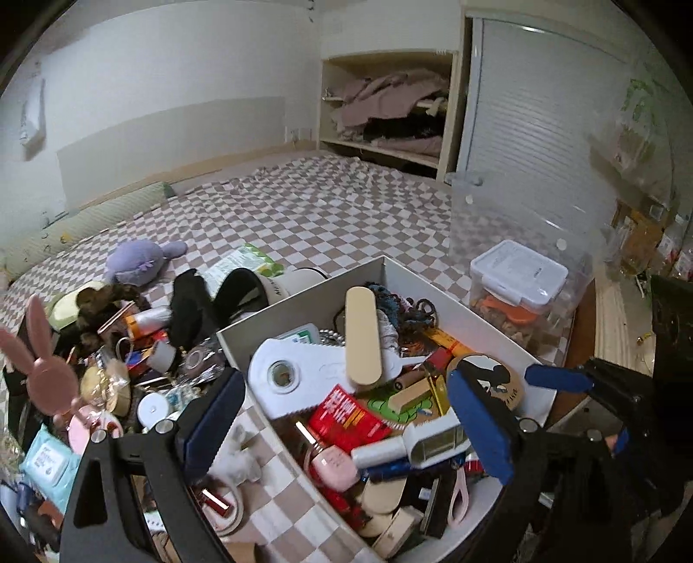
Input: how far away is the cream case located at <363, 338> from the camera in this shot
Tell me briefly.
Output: In camera coordinates, the cream case located at <363, 338> has a depth of 0.270 m.
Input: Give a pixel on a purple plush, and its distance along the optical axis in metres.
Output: <138, 260>, 0.440 m
